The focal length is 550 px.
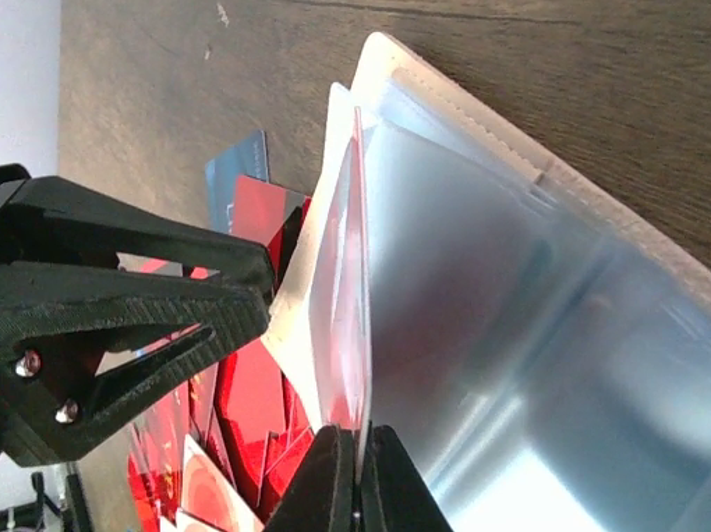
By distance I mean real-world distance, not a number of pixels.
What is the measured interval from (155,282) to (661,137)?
0.119 metres

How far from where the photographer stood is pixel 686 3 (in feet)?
0.263

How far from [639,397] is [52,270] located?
5.36 inches

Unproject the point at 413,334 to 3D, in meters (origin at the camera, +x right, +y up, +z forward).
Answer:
(0.013, -0.016, 0.123)

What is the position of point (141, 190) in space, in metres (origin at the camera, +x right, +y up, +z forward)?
(-0.125, 0.044, 0.314)

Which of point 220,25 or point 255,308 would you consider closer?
point 255,308

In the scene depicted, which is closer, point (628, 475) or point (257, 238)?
point (628, 475)

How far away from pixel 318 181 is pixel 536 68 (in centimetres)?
7.6

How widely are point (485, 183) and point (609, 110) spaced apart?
0.087 ft

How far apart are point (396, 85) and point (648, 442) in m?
0.091

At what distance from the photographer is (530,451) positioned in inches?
3.99

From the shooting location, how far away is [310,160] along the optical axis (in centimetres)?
16.5

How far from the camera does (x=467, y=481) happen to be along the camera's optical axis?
0.113 m

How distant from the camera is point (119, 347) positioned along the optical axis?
0.186 m

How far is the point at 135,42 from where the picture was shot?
31.0cm

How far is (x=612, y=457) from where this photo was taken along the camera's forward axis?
0.291 feet

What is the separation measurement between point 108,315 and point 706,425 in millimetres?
128

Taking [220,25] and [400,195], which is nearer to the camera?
[400,195]

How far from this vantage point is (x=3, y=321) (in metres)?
0.129

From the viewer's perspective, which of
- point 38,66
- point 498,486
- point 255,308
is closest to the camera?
point 498,486

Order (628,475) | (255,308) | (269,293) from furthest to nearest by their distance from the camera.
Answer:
1. (269,293)
2. (255,308)
3. (628,475)

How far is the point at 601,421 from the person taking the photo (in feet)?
0.296

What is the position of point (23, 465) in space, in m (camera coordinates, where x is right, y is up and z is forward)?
(-0.100, -0.060, 0.161)
